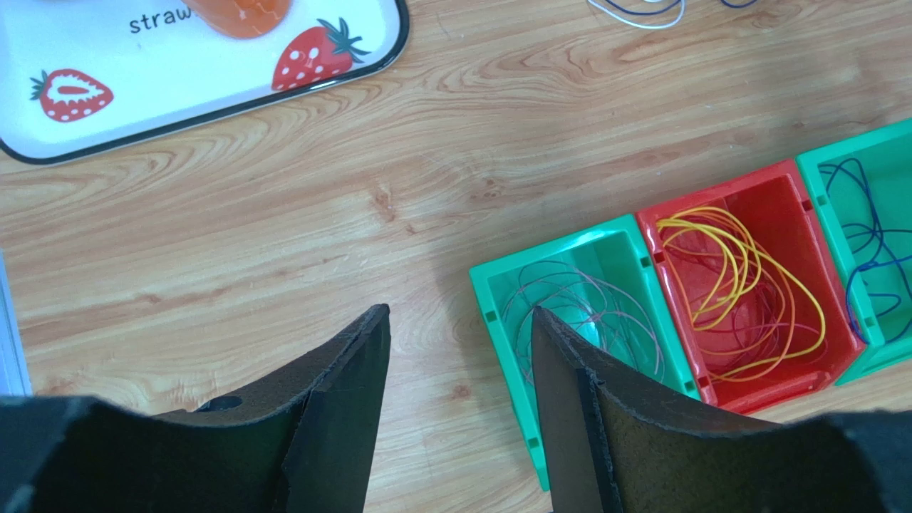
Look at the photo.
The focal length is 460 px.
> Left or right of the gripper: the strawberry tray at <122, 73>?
With respect to the fingers, the strawberry tray at <122, 73> is located on the left.
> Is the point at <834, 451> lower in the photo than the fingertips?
Yes.
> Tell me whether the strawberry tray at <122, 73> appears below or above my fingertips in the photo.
In the photo, the strawberry tray at <122, 73> is above the fingertips.
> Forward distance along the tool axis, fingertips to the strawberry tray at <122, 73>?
The approach-axis offset between the TCP and the strawberry tray at <122, 73> is 0.291 m.
